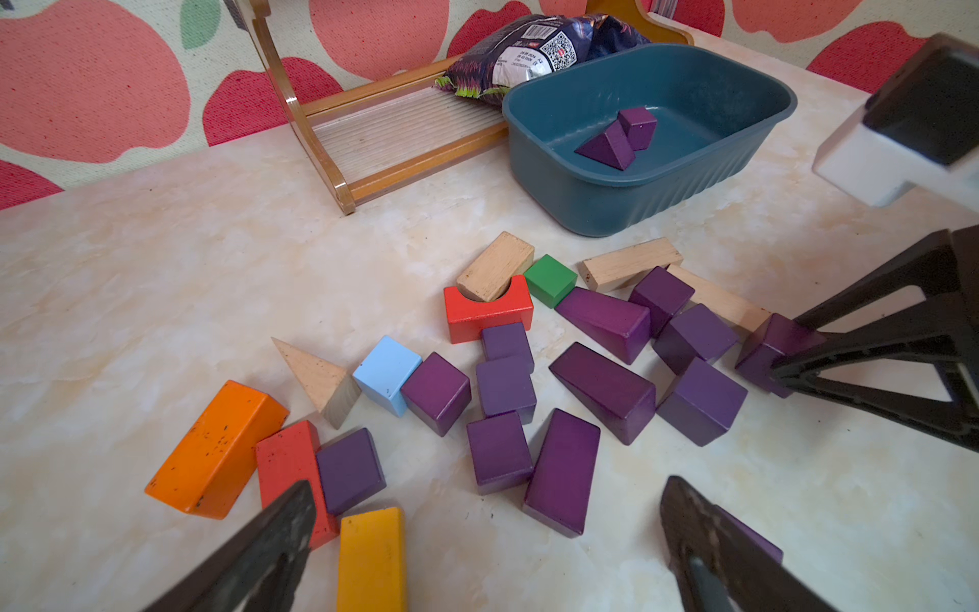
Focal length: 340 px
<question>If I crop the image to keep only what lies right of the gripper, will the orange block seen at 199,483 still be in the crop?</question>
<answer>no</answer>
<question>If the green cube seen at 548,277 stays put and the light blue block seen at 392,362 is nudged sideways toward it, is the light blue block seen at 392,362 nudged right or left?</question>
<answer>right</answer>
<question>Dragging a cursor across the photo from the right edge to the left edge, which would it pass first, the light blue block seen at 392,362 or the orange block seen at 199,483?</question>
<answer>the light blue block</answer>
